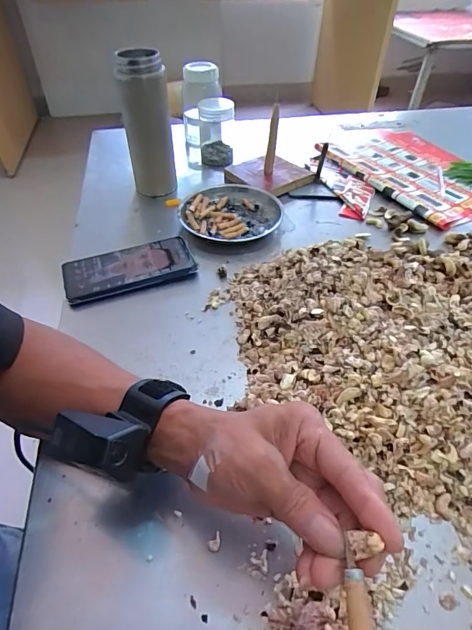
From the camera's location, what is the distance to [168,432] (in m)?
0.261

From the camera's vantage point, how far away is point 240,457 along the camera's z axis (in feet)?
0.720

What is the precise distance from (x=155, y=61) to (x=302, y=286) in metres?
0.337

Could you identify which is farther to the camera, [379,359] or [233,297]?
[233,297]

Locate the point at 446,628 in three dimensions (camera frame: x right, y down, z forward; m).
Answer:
(0.134, 0.199, 0.255)

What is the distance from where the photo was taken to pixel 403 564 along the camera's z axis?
27.7 centimetres

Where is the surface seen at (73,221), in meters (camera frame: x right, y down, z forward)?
(-0.251, -0.145, 0.620)

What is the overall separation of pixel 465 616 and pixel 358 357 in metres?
0.192

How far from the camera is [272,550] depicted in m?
0.284

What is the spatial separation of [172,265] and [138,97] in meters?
0.249

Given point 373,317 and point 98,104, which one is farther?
point 98,104

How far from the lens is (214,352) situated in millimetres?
410

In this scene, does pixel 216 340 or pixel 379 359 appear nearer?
pixel 379 359

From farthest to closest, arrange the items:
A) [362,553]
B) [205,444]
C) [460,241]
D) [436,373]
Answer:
[460,241] → [436,373] → [205,444] → [362,553]

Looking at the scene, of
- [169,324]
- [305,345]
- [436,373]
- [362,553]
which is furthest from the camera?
[169,324]

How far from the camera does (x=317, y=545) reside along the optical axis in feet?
0.693

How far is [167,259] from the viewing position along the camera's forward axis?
0.508 m

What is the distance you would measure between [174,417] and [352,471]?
0.114 metres

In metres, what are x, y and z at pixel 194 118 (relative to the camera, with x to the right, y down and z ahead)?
(-0.076, -0.363, 0.745)

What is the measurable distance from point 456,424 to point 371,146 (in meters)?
0.604

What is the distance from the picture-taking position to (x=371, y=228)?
577mm

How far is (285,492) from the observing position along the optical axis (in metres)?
0.217

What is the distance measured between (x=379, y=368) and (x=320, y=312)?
0.287 feet
